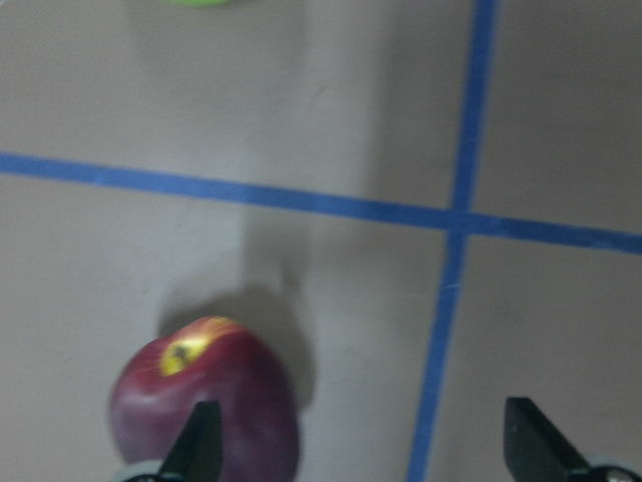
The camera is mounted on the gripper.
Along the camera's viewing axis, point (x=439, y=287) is 22 centimeters out.
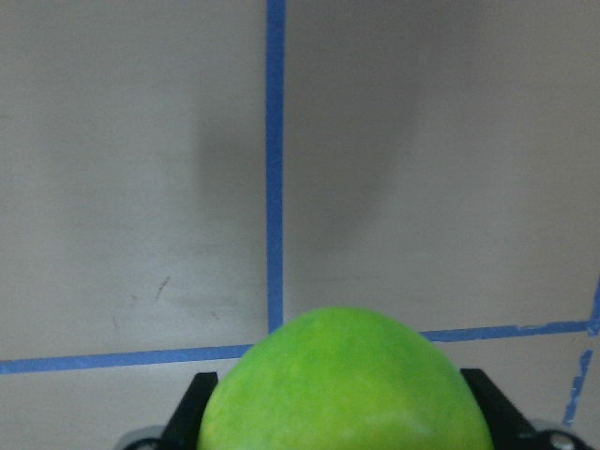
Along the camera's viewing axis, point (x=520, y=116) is 26 centimeters out.
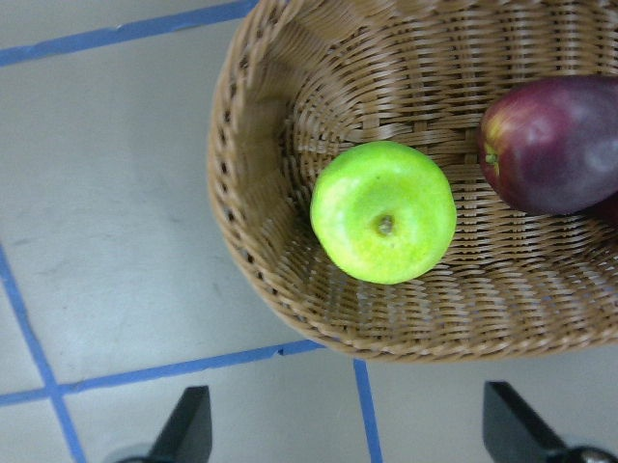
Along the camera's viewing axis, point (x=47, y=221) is 31 centimeters out.
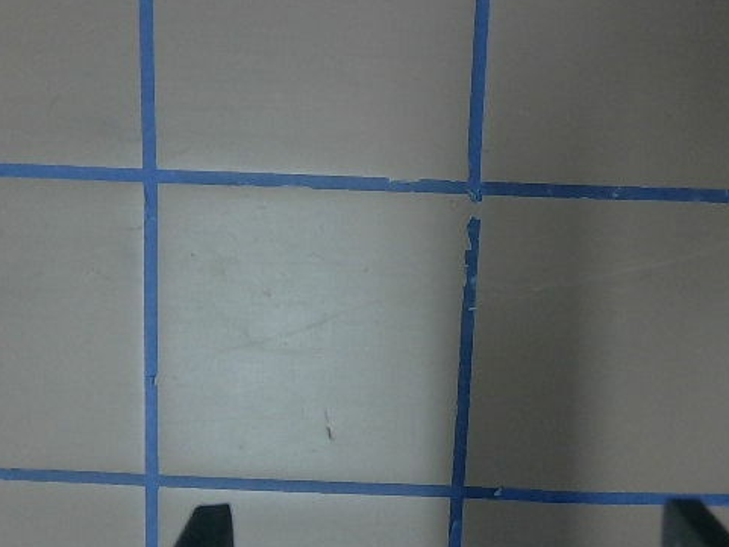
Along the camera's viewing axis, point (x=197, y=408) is 55 centimeters out.
